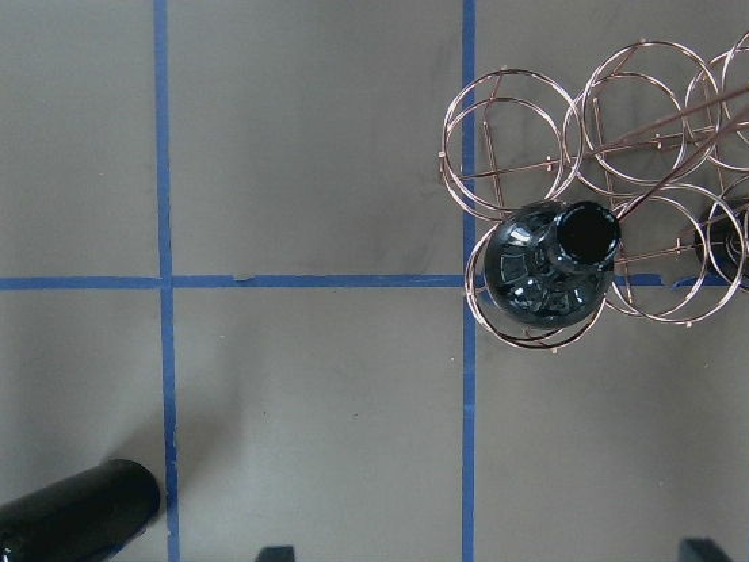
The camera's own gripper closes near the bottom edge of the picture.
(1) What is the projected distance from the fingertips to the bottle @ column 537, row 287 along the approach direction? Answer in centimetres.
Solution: That'd be 16.7 cm.
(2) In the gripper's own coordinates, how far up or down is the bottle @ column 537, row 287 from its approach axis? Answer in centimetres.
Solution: It's 6.3 cm up.
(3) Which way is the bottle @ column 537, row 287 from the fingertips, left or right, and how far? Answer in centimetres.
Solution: That's 3.9 cm to the right.
